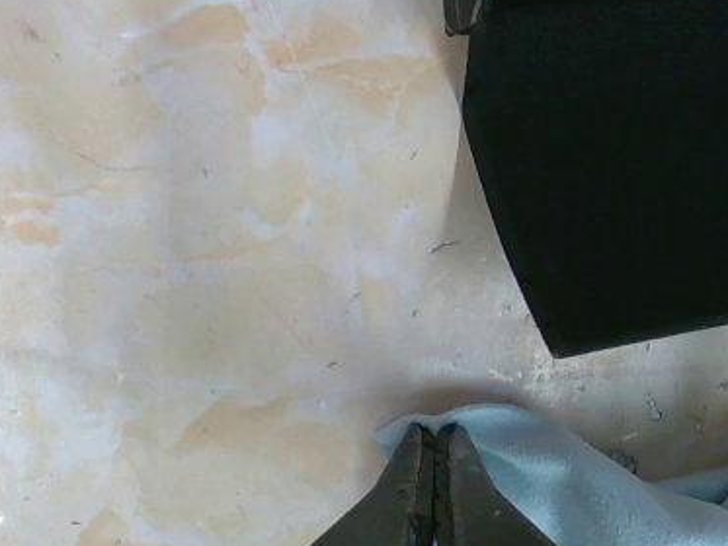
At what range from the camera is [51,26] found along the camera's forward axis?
0.132 meters

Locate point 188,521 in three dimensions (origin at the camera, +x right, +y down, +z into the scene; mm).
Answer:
(-34, 48, 147)

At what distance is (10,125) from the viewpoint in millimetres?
133

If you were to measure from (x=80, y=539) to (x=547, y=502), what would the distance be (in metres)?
0.091

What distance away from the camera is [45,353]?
0.139 metres

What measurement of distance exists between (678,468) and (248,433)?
9.2 centimetres

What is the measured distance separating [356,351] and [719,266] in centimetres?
6.7

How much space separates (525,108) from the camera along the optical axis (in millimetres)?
137

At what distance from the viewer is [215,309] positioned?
14.2cm

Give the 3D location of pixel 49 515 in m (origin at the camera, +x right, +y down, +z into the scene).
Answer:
(-0.059, 0.046, 0.144)

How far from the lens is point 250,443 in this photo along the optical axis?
146 mm

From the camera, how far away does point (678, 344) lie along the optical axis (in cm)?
15.3

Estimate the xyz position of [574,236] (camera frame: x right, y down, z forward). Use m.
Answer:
(0.035, -0.006, 0.127)

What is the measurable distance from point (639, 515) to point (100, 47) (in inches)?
5.08

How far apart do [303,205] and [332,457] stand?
0.161 ft

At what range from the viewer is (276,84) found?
0.449 feet

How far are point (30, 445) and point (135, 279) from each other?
0.120 feet

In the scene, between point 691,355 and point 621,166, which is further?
point 691,355

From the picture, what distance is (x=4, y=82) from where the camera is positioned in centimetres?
13.2
